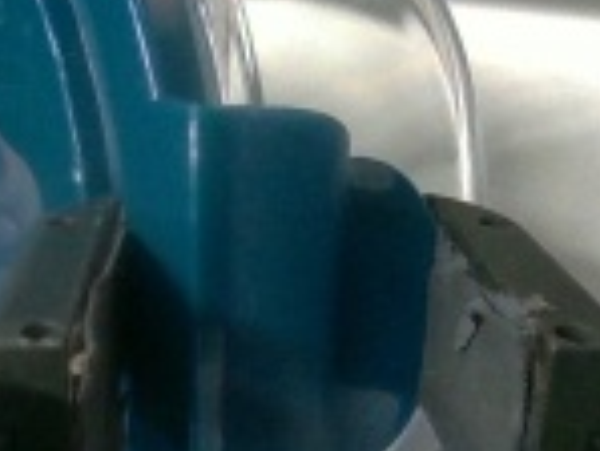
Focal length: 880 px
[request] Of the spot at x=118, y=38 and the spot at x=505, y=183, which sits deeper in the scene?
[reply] The spot at x=505, y=183
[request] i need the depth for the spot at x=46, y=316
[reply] Approximately 70mm
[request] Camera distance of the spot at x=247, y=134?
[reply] Approximately 83mm
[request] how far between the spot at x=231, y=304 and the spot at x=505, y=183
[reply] Approximately 151mm
